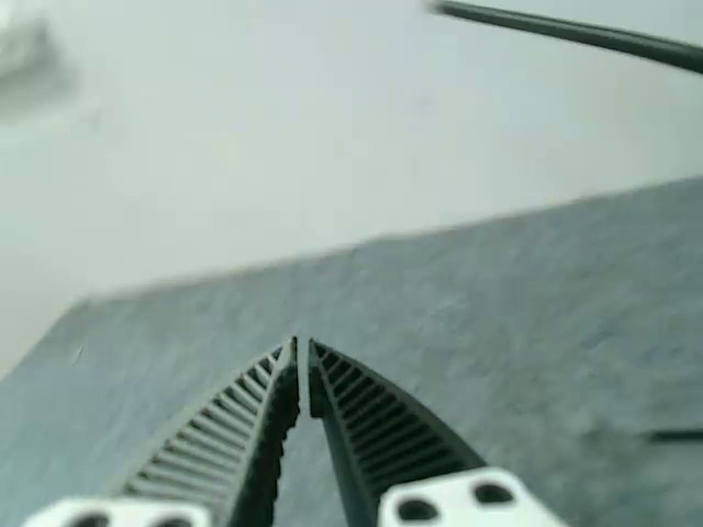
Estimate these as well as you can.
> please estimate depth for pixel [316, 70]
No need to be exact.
Looks like 425 millimetres.
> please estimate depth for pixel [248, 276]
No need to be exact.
Looks like 516 millimetres.
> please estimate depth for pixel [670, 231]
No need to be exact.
Looks like 374 millimetres.
